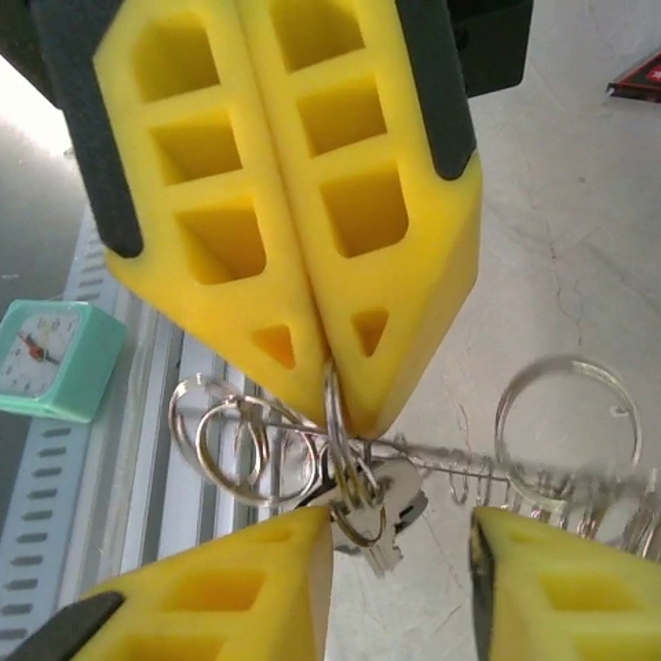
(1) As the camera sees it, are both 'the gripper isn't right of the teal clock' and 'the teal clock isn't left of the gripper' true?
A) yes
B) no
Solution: B
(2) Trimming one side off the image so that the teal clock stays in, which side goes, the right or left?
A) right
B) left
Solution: A
